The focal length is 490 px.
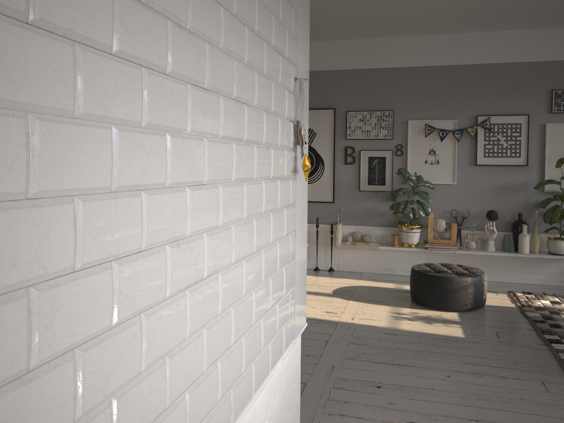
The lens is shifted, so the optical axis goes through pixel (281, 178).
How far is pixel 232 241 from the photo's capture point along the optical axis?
141 cm

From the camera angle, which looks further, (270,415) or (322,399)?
(322,399)

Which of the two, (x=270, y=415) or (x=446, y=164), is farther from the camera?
(x=446, y=164)

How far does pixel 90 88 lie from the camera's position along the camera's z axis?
782mm

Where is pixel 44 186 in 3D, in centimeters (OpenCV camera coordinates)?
(-34, 1, 69)

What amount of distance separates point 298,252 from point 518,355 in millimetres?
2342

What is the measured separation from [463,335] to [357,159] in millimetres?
2837

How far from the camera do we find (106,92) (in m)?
0.82

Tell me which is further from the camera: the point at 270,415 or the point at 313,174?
the point at 313,174

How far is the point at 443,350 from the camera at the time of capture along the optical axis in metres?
3.63

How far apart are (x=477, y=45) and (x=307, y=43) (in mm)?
4339

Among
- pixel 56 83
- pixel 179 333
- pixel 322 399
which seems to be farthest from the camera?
pixel 322 399

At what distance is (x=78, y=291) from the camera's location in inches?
30.0

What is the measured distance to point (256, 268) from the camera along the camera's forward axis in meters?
1.62

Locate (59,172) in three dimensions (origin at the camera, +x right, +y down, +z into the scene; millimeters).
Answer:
(-327, -9, 718)

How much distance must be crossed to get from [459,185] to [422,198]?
64cm

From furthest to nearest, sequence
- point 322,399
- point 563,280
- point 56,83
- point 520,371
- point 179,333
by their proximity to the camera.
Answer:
1. point 563,280
2. point 520,371
3. point 322,399
4. point 179,333
5. point 56,83

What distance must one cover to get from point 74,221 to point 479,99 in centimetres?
591

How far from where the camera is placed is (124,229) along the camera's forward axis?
2.88 feet

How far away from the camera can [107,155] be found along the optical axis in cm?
83

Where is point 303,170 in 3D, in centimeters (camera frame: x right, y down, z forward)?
(9, -3, 203)

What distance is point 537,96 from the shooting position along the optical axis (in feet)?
18.8

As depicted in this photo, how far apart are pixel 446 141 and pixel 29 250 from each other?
5856mm
